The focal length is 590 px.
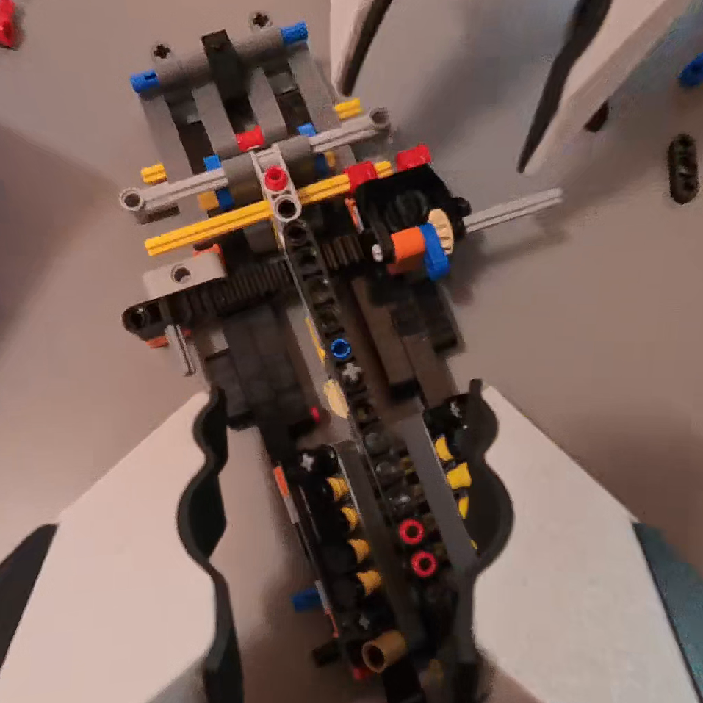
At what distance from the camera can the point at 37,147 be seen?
20.0 centimetres

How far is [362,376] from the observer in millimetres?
155

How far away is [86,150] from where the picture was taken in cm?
20.1

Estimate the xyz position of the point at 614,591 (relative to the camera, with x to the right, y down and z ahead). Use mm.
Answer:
(35, 33, 75)

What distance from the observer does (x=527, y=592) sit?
7.5 centimetres

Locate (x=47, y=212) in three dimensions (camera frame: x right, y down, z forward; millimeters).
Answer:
(-94, -40, 193)

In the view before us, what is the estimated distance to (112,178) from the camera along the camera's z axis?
199mm

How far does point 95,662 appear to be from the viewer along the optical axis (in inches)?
2.53

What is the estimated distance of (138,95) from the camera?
0.196 m

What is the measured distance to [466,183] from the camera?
0.682 ft

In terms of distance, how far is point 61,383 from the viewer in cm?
17.5
